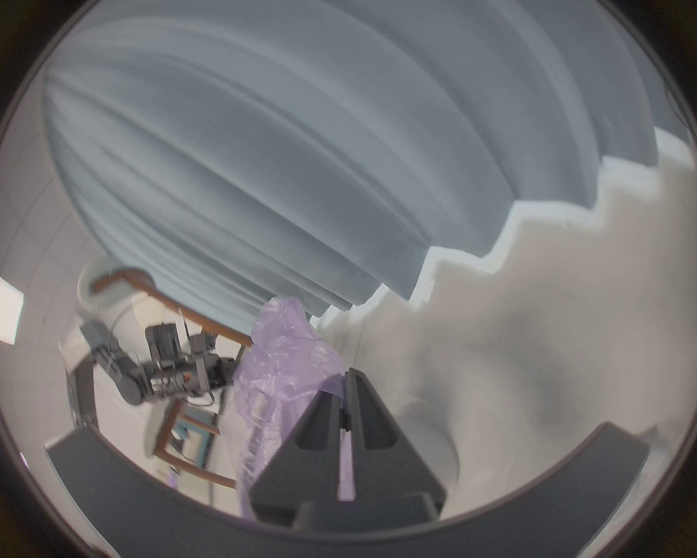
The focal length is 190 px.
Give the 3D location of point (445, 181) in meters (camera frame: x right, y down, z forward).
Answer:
(0.133, -0.136, 0.222)

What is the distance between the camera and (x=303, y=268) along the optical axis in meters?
0.487

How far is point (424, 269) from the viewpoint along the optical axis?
0.428m

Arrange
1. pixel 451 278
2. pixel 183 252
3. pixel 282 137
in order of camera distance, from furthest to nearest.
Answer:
pixel 183 252, pixel 451 278, pixel 282 137

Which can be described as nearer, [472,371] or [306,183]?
[472,371]

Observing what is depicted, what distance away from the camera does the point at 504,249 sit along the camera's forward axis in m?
0.288

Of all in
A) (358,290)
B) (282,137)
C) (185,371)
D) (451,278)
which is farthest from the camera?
(358,290)

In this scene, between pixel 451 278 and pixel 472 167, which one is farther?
pixel 451 278

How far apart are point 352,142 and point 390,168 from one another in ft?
0.226

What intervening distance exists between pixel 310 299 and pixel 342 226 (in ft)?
1.406

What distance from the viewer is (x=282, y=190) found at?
28.9cm

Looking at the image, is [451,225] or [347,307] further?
[347,307]

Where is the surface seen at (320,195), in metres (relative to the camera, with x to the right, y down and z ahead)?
(-0.049, -0.151, 0.316)

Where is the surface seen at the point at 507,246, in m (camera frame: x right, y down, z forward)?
(0.299, -0.064, 0.285)

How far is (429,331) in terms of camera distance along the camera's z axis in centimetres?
35.7

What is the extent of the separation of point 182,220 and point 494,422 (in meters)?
0.899

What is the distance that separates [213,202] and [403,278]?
474 millimetres

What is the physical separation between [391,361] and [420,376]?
0.088 metres

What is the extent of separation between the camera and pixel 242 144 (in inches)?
10.15

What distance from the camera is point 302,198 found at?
303mm

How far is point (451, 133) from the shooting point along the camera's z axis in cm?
20.2

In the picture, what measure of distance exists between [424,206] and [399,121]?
0.145 m

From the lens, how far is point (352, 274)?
1.676 feet
